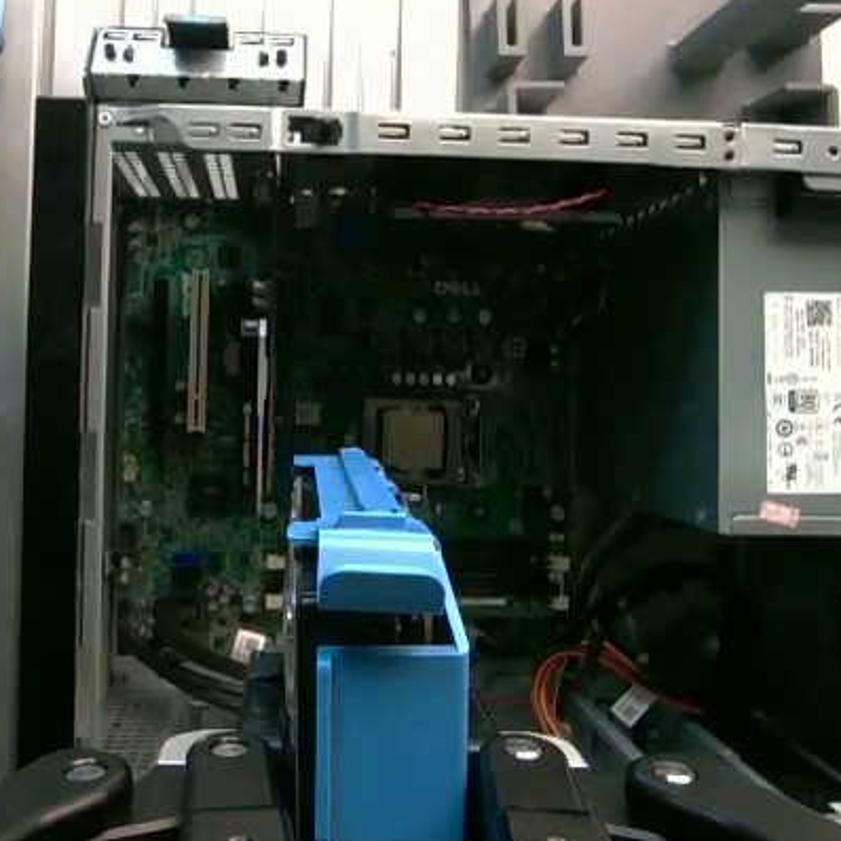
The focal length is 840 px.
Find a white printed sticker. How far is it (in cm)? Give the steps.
Location: (820, 413)
Opposite edges: (816, 294), (819, 492)
Apparent size = √((819 − 816)² + (492 − 294)²) = 198 px
Real size ≈ 7.6 cm
Distance from the camera = focal length × real size ÷ apparent size = 840 × 7.6 ÷ 198 = 32.2 cm
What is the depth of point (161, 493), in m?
0.445
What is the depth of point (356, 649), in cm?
11.0
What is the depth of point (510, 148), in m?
0.303
